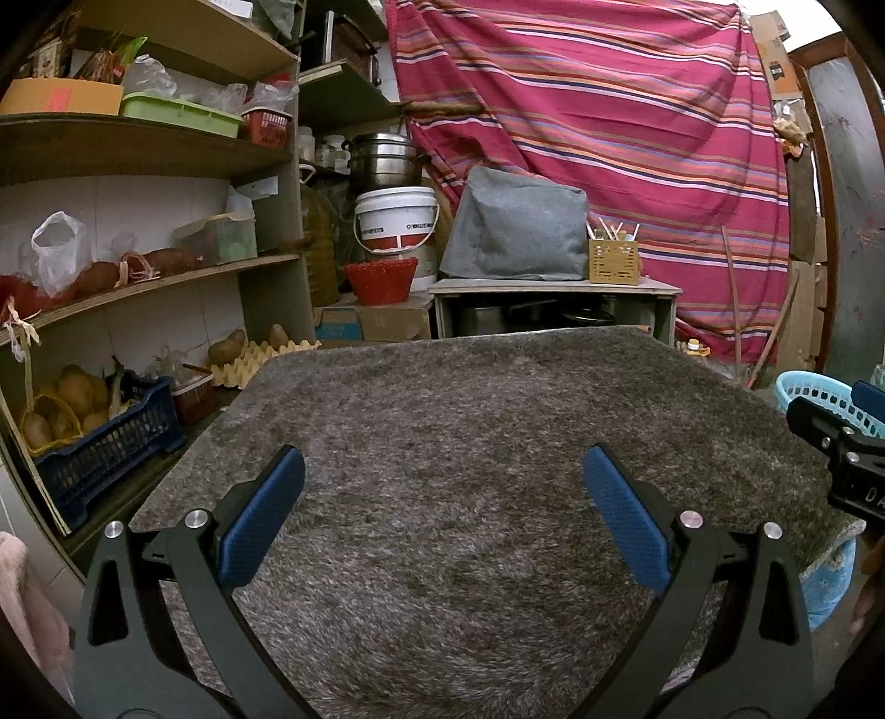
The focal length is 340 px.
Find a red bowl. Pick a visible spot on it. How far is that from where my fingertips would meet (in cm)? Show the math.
Where the fingertips would meet: pixel (442, 441), depth ≈ 13.1 cm
Red bowl: pixel (385, 280), depth ≈ 96.5 cm
Forward = object depth − fingertip depth = 96.5 − 13.1 = 83.4 cm
Right of the fingertips ≈ -16.4 cm
Down from the fingertips ≈ -24.3 cm
Total distance = √(forward² + right² + down²) = √(83.4² + (-16.4)² + (-24.3)²) = 88.4 cm
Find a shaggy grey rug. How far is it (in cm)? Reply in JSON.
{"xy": [443, 570], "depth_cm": 18.6}
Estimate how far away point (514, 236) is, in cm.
100.1
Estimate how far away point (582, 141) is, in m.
1.078
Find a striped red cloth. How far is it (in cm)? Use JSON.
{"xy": [637, 103], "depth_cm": 93.6}
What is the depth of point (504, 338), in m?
0.622
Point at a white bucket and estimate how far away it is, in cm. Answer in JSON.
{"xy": [397, 218], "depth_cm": 109.5}
